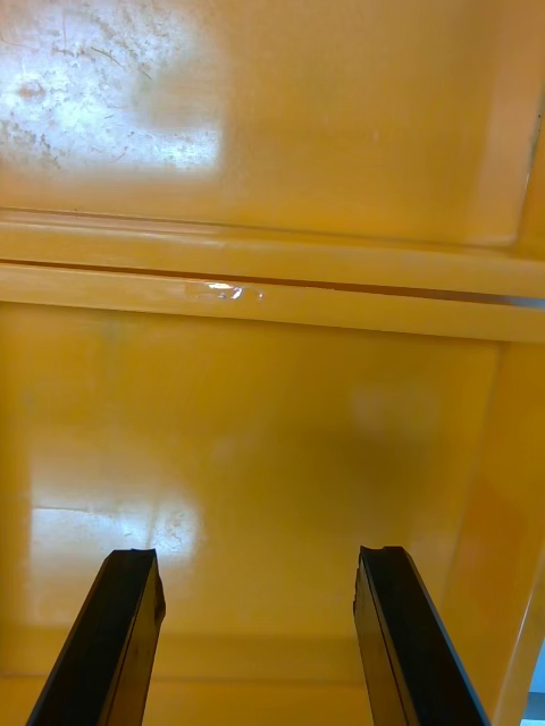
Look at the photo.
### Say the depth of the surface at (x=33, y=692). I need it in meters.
0.295 m

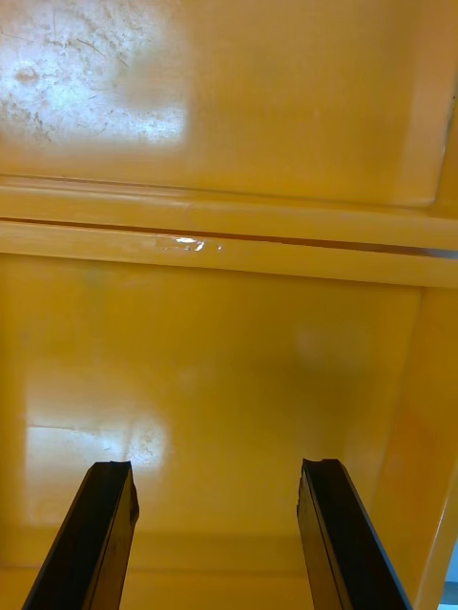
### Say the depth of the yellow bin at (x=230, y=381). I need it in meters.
0.267 m

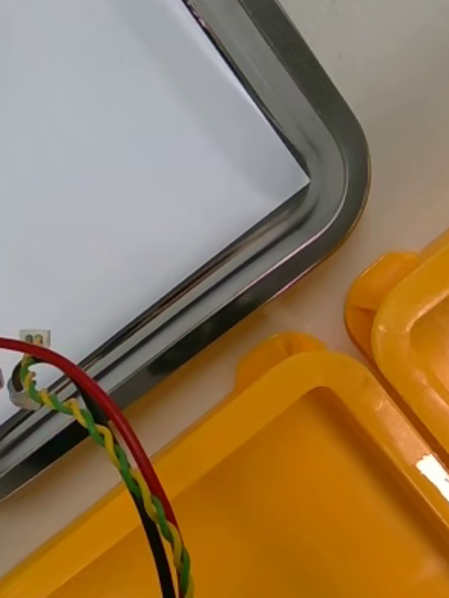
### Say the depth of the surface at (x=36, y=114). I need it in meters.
0.268 m

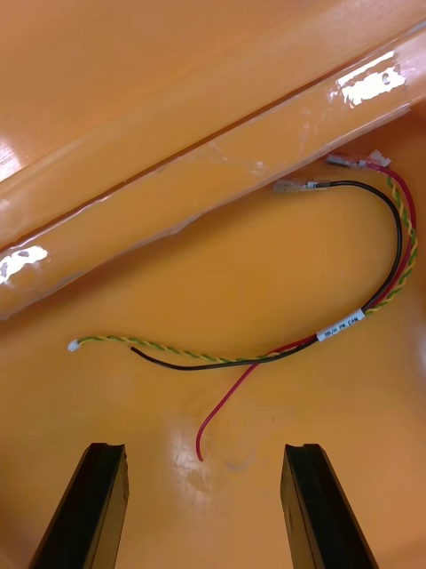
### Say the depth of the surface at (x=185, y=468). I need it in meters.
0.193 m

